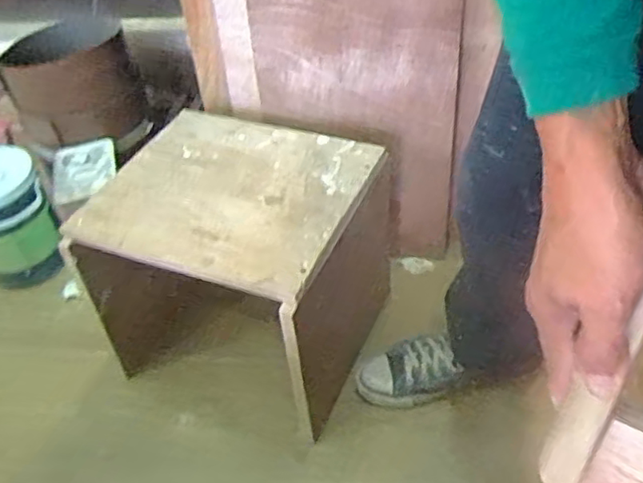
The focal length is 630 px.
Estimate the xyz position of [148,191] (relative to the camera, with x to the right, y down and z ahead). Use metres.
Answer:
(-0.242, -0.070, 0.881)

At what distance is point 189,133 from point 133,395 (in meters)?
0.440

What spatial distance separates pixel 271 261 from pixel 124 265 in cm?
28.1

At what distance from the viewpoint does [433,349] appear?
38.91 inches

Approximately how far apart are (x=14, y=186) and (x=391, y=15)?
0.733 meters

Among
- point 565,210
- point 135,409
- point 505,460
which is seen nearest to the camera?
point 565,210

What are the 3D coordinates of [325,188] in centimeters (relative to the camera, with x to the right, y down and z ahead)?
(0.6, -7.3, 86.3)

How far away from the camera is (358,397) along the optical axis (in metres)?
1.001

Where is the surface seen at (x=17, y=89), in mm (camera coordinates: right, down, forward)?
(-579, -289, 1203)

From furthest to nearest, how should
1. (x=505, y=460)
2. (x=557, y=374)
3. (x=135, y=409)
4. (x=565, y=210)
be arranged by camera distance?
(x=135, y=409)
(x=505, y=460)
(x=557, y=374)
(x=565, y=210)

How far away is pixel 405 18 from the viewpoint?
909mm

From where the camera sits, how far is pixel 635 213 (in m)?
0.339

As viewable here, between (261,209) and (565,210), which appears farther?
(261,209)

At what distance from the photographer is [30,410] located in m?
1.071

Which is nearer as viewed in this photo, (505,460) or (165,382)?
(505,460)

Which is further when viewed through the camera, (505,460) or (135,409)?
(135,409)

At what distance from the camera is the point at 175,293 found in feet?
3.352

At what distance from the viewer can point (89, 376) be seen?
115.0cm

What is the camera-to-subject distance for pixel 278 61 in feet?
3.248

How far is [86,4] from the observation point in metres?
1.310

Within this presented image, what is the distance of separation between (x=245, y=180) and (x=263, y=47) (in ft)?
0.766

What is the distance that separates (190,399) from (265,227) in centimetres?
37.3

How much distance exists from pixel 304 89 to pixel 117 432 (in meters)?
0.625
